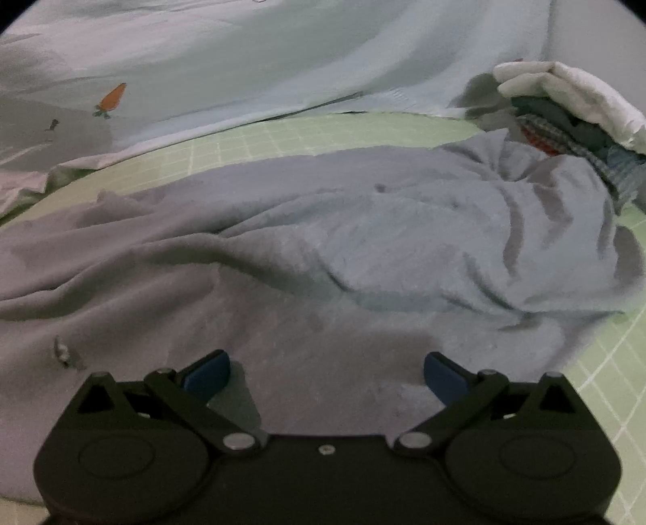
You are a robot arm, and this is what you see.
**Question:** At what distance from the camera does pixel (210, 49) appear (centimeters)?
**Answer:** 31.2

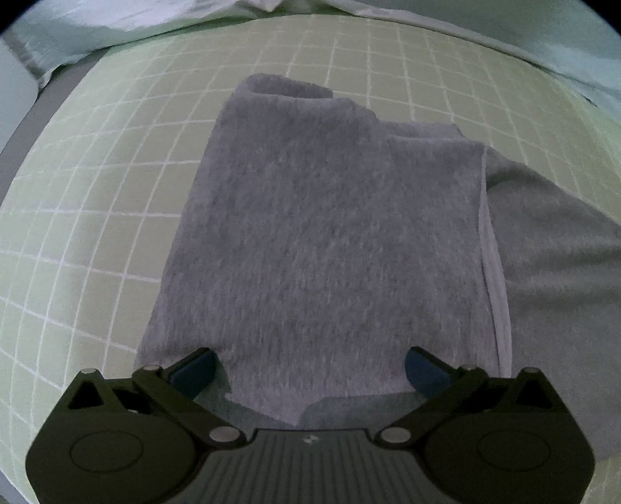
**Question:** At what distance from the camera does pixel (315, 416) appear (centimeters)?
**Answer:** 12.7

